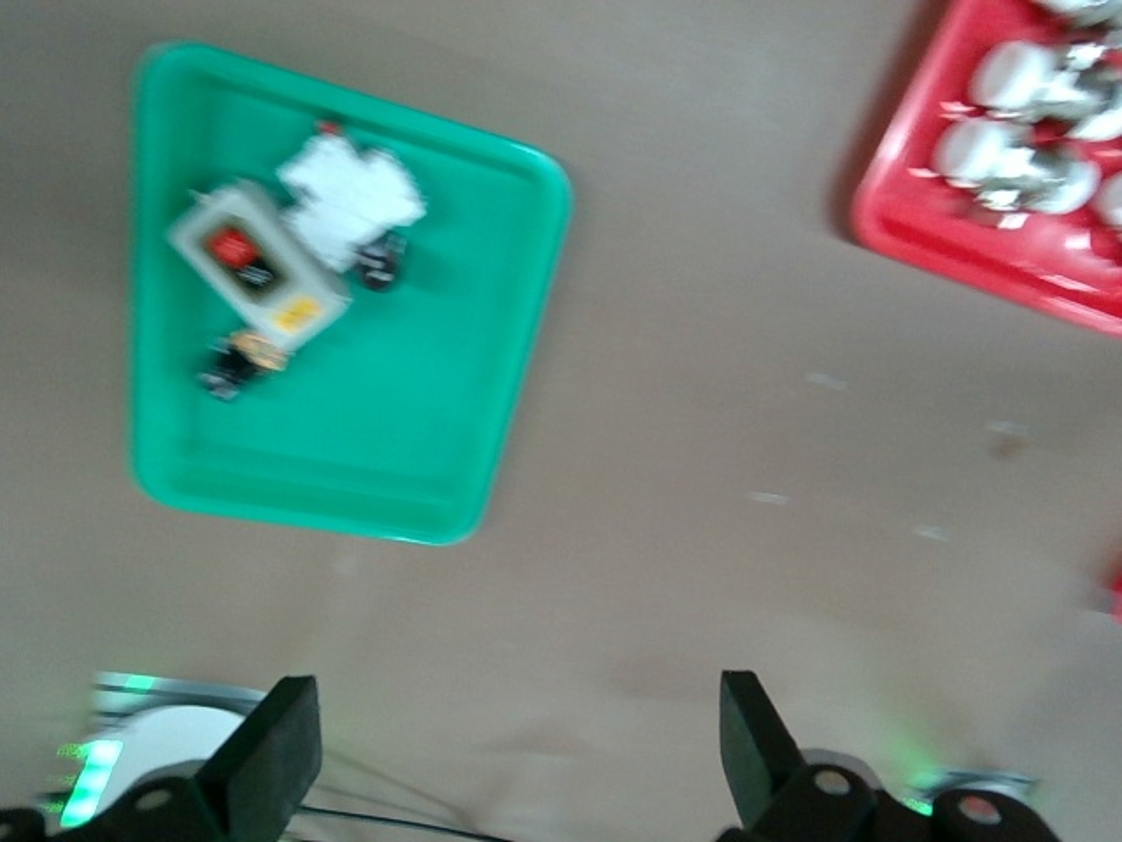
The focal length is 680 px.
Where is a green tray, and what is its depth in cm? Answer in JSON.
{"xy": [376, 439], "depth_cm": 56.0}
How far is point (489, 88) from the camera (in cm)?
44.6
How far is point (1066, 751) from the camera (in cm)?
97.1
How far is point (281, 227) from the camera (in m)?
0.429
